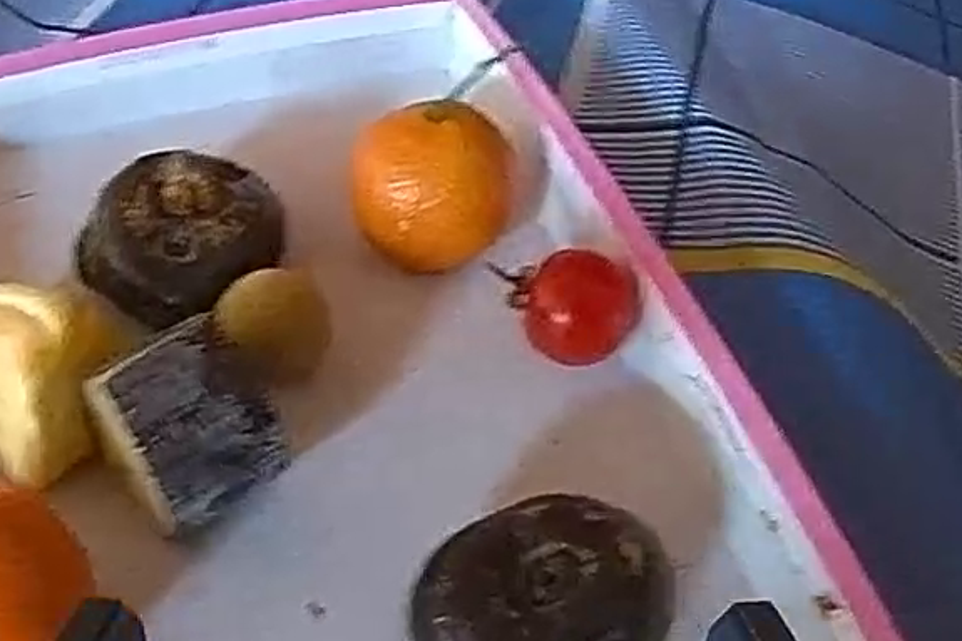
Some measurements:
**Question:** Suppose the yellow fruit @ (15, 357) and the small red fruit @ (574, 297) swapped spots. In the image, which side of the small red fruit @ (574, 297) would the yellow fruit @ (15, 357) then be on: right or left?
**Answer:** right

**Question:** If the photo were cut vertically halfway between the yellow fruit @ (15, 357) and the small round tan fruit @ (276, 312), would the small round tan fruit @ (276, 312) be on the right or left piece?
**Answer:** right

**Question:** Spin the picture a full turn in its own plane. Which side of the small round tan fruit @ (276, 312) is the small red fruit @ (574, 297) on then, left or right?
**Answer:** right

